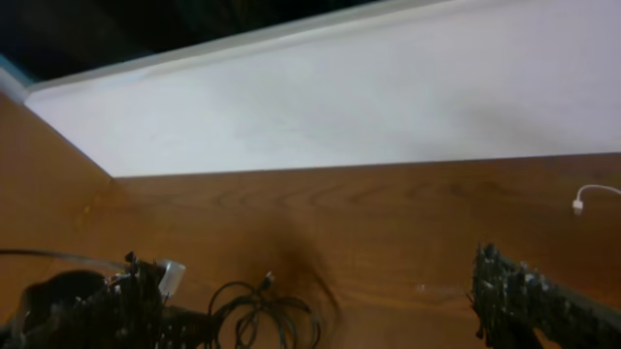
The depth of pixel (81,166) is 1052 millimetres.
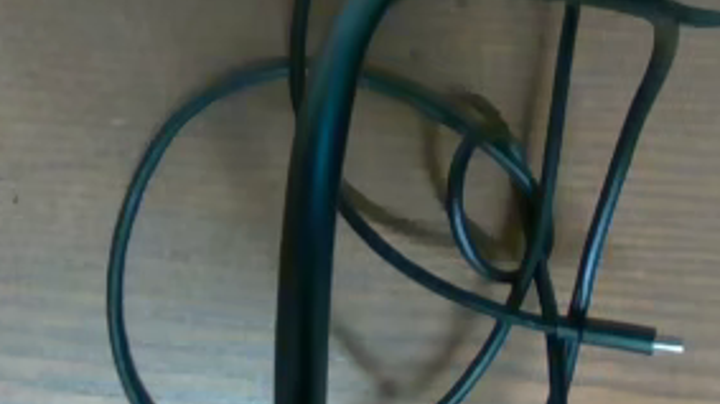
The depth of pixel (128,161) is 249 millimetres.
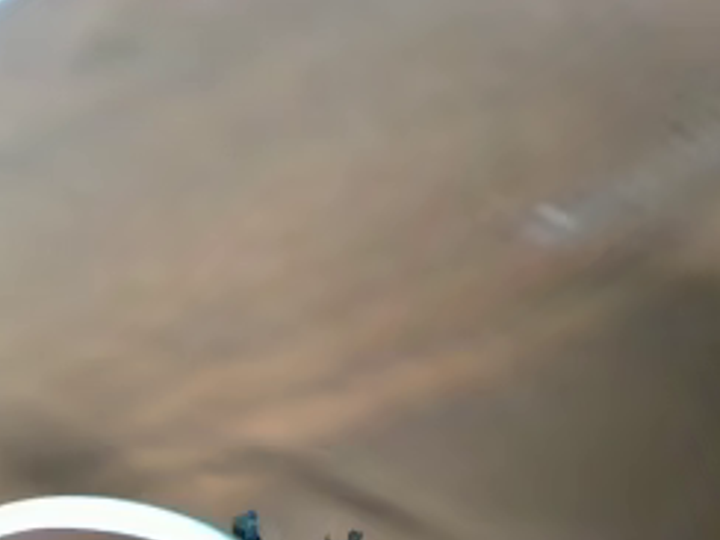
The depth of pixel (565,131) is 336 millimetres.
